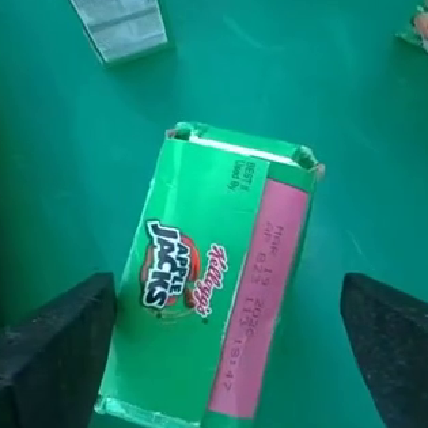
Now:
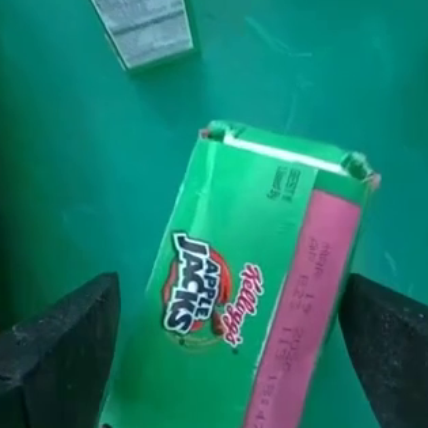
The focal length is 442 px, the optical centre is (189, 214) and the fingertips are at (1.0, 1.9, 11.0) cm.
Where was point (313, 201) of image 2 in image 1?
[267, 190]
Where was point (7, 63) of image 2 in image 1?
out of view
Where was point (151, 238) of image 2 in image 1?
[127, 221]
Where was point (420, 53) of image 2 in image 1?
[381, 48]
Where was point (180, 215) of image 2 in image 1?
[152, 204]
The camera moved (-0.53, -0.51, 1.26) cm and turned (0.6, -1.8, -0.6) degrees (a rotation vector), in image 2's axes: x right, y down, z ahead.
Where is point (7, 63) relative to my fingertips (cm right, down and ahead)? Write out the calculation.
Match in image 1: out of view, so can't triangulate
Depth by eye ≈ 24.7 cm
Right of the camera = (x − centre x) × depth / focal length = (7 − 189) × 24.7 / 442 = -10.2 cm
Down from the camera = (y − centre y) × depth / focal length = (63 − 214) × 24.7 / 442 = -8.4 cm
Offset = (right, down, depth) − fingertips = (-10.2, -8.4, 24.7) − (1.0, 1.9, 11.0) = (-11.2, -10.3, 13.7) cm
Would closing now pinch that exact spot? no
